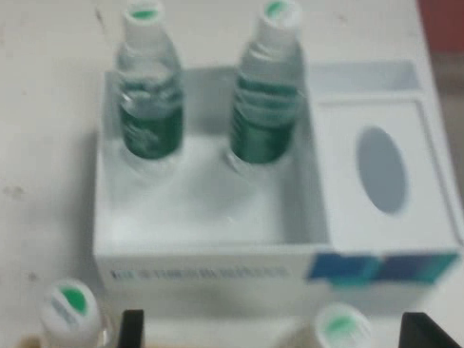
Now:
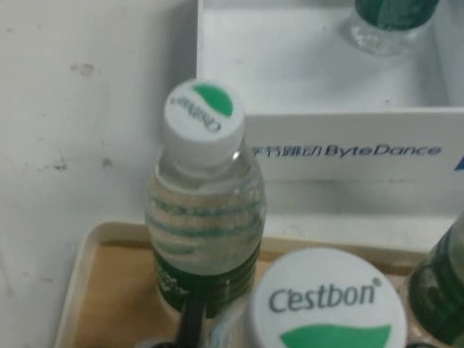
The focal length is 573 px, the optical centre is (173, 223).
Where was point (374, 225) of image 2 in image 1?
[244, 327]
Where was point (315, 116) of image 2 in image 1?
[185, 255]
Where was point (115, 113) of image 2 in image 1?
[40, 232]
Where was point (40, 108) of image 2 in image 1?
out of view
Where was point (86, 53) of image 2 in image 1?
[16, 178]
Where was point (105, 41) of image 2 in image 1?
[32, 166]
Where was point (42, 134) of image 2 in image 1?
out of view
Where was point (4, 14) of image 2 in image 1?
out of view
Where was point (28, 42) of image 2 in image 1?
out of view
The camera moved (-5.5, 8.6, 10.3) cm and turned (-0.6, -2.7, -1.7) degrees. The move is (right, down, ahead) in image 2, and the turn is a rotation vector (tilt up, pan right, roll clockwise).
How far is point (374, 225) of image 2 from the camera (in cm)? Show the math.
In image 1: (244, 327)
Lens distortion: small
Without the rotation = (244, 327) rotated by (0.6, 2.7, 1.7) degrees = (268, 324)
Parallax in x = 268 − 374 = -106 px
Pixels from centre = 268 − 173 = 95 px
Depth = (focal length × move right − pixels from centre × move ahead) / parallax = (573 × (-5.5) − 95 × 10.3) / (-106) = (-3151.5 − 978.5) / (-106) = -4130 / (-106) = 39.0 cm
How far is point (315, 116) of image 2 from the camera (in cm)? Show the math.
In image 1: (185, 255)
Lens distortion: small
Without the rotation = (185, 255) rotated by (0.6, 2.7, 1.7) degrees = (211, 250)
Parallax in y = 250 − 116 = 134 px
Pixels from centre = 250 − 223 = 27 px
Depth = (focal length × move down − pixels from centre × move ahead) / parallax = (573 × 8.6 − 27 × 10.3) / 134 = (4927.8 − 278.1) / 134 = 4649.7 / 134 = 34.7 cm
